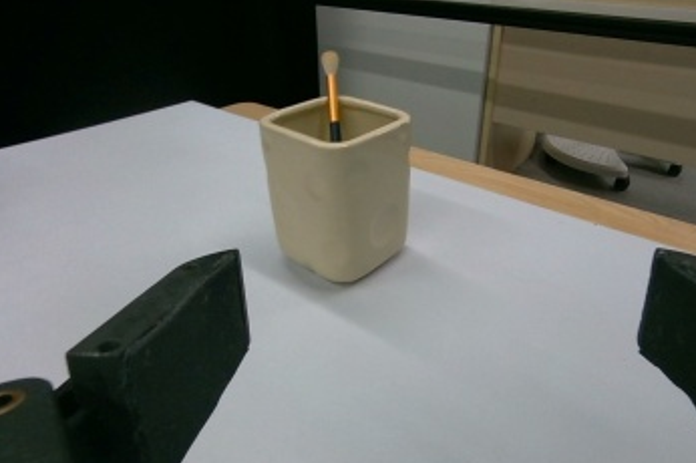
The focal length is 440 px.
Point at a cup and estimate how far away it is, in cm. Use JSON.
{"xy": [338, 186], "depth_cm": 25.8}
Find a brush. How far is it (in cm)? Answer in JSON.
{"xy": [332, 91], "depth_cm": 30.5}
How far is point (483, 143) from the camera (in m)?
1.553
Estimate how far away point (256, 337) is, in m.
0.266
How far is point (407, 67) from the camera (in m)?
1.580
